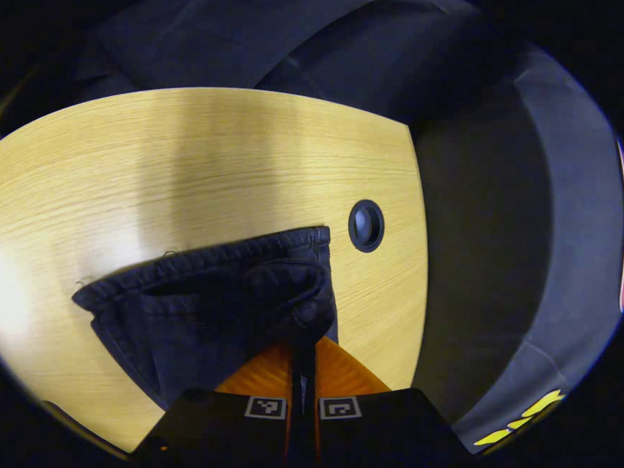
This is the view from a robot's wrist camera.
### depth of the spot at pixel (x=179, y=361)
I'd say 4.6in.

### Tell me the distance from the viewpoint to the spot at pixel (x=138, y=253).
Somewhere near 4.7in.

### does the spot at pixel (x=445, y=372) sit further than 30in away from the lens
No

### How far away does the spot at pixel (x=344, y=140) sit from the point where this was shot?
Depth: 9.2in.

